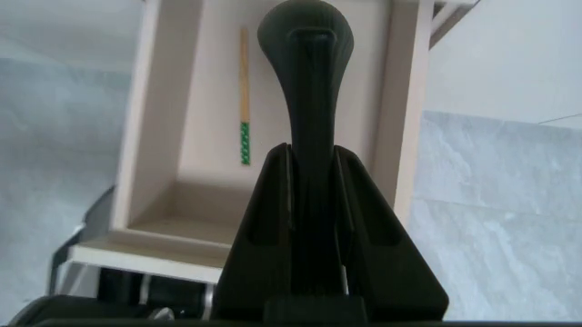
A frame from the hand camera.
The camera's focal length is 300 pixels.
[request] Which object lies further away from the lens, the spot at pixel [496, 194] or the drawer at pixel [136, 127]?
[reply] spot at pixel [496, 194]
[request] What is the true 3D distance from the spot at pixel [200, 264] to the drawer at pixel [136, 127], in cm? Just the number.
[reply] 18.8
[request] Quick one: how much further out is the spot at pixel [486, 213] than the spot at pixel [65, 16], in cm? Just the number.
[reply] 43.7
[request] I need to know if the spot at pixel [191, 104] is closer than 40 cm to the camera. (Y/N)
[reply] N.
